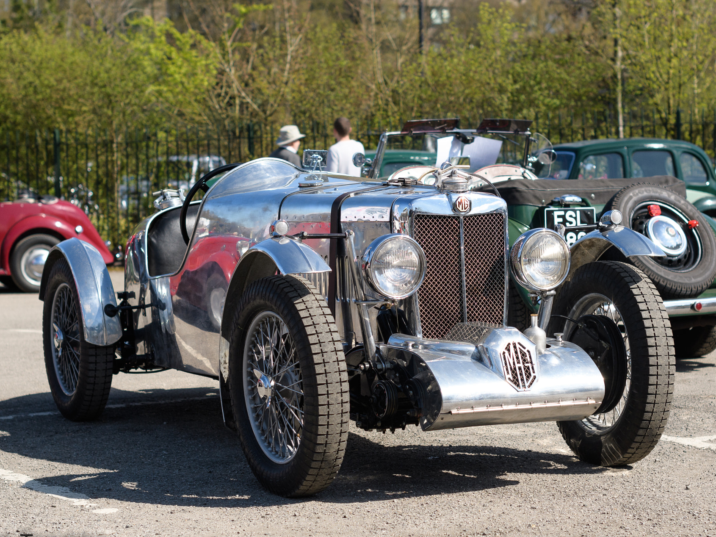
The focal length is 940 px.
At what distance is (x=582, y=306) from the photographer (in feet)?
15.2

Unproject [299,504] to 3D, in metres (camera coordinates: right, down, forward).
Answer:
(-0.24, 0.98, 3.93)

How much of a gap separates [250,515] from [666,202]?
4442mm

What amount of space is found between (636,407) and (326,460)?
1.42 metres

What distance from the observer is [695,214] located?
23.0 feet

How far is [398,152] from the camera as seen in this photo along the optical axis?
38.6 feet

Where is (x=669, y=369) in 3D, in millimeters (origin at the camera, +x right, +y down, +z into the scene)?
(1386, 447, 4160)

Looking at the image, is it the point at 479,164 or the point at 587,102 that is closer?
the point at 479,164

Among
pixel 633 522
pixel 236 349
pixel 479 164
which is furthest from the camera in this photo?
pixel 479 164

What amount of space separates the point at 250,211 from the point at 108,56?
20652 millimetres

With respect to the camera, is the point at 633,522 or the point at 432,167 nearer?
the point at 633,522

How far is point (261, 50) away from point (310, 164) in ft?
58.0

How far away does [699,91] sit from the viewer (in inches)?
720

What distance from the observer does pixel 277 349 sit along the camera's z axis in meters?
4.14

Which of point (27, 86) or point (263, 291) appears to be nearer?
point (263, 291)

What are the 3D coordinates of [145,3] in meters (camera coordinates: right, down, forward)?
(-10.19, -12.70, 45.62)

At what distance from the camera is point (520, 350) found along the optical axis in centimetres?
386

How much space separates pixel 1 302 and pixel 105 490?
917 cm

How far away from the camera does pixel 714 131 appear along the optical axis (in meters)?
15.5

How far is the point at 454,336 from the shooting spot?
4.30 meters

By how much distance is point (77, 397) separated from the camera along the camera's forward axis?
18.6ft

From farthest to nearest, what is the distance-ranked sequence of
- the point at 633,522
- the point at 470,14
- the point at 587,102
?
1. the point at 470,14
2. the point at 587,102
3. the point at 633,522

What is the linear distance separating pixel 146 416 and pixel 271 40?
739 inches
